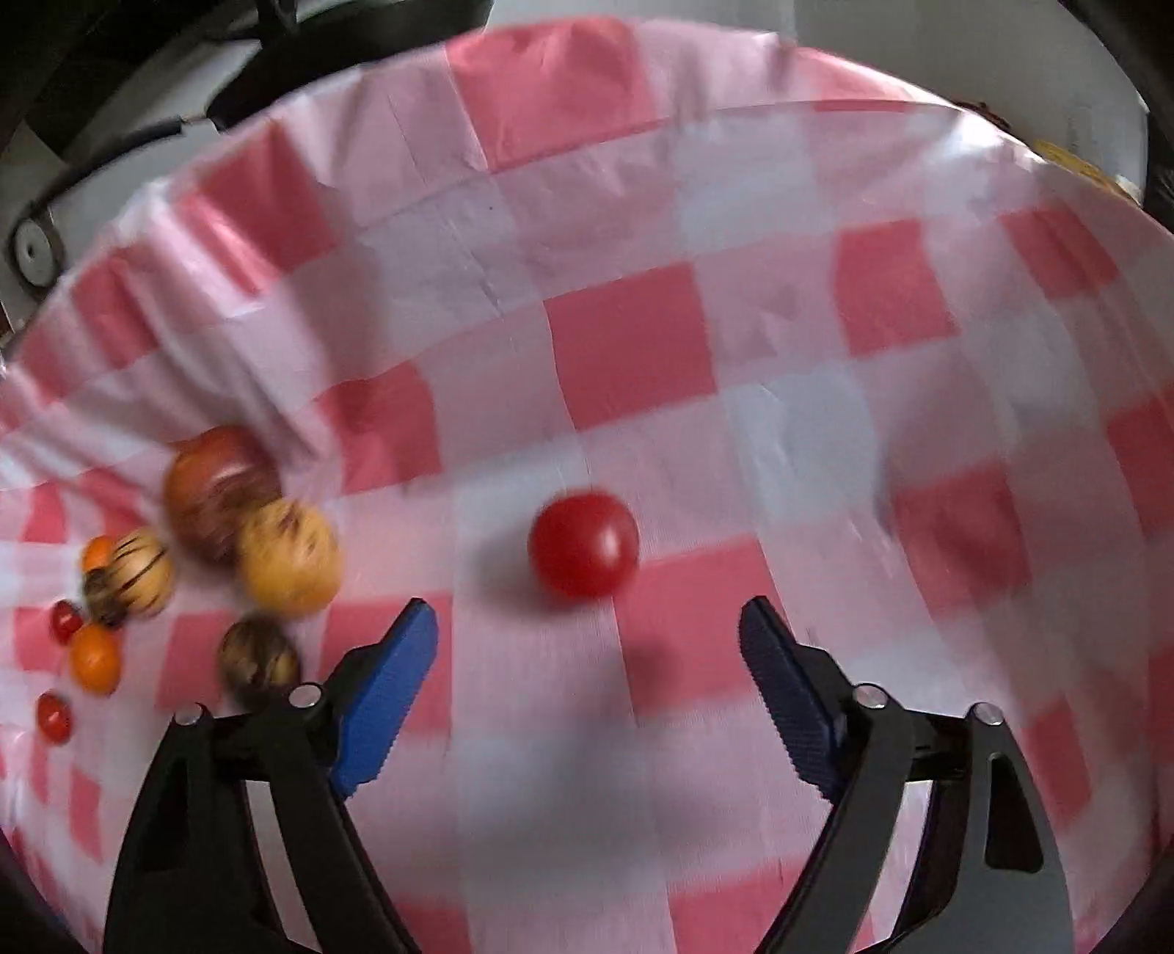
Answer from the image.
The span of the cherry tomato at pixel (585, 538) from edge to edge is 3cm.
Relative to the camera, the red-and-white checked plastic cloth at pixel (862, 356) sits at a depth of 15cm.
